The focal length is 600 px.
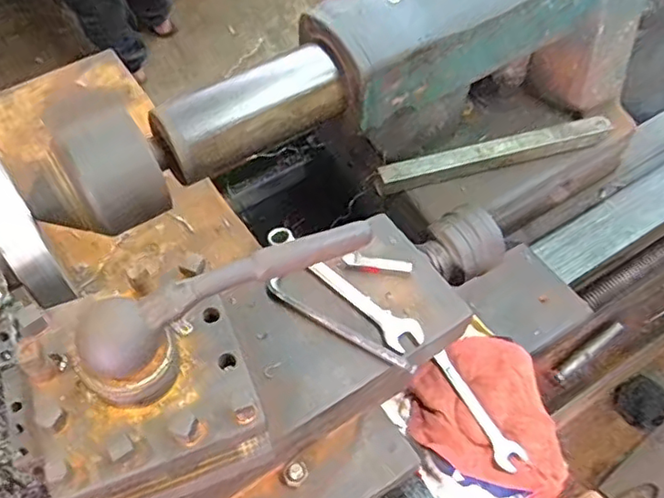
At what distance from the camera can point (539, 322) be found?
26.67 inches

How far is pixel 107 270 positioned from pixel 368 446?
32.9 centimetres

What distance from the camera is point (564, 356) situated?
116.8 centimetres

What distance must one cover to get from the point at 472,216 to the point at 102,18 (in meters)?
1.73

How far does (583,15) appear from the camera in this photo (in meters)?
0.69

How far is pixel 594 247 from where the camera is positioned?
79.5cm

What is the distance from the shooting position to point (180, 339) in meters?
0.40

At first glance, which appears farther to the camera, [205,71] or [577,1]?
[205,71]

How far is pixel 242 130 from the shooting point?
1.791 feet

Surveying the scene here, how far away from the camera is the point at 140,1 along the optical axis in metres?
2.02

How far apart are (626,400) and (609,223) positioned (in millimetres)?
898

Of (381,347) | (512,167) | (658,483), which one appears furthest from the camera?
(658,483)

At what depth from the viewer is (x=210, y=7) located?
224.3cm

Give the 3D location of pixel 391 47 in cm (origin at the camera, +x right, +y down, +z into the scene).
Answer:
(5.4, -18.2, 57.7)

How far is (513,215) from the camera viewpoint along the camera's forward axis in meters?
0.77

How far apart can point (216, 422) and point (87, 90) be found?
57.6 cm

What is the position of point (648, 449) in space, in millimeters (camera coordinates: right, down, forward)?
(777, 496, 1468)

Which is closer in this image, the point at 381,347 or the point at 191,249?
the point at 381,347

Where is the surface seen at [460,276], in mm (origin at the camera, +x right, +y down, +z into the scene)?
(119, 27, 563)

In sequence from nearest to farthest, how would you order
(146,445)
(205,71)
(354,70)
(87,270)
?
(146,445)
(354,70)
(87,270)
(205,71)

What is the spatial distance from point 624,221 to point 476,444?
0.42 metres

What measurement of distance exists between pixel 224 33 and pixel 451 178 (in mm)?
1794

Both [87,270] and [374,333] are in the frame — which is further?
[87,270]
